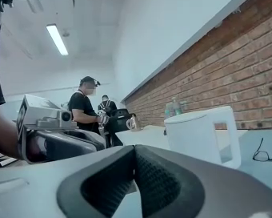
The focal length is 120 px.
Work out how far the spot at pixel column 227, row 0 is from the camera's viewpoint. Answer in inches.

13.9

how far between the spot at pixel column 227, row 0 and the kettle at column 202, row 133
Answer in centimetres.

65.3

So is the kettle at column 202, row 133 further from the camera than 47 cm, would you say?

Nope.

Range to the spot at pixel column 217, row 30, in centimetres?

58.4

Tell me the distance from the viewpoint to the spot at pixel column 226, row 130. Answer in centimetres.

70.2

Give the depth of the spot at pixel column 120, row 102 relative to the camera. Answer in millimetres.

3682

